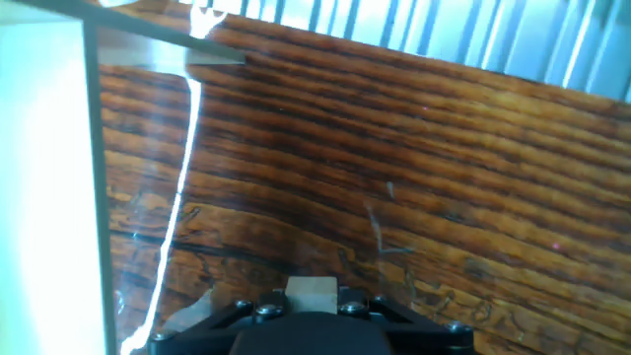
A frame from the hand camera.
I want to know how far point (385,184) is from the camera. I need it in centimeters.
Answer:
55.9 centimeters
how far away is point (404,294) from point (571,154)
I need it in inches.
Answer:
10.2 inches
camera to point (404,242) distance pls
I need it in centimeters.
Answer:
56.5 centimeters
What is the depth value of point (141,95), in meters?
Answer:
0.603 meters
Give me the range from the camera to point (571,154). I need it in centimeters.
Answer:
50.8 centimeters
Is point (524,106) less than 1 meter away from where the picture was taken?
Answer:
yes
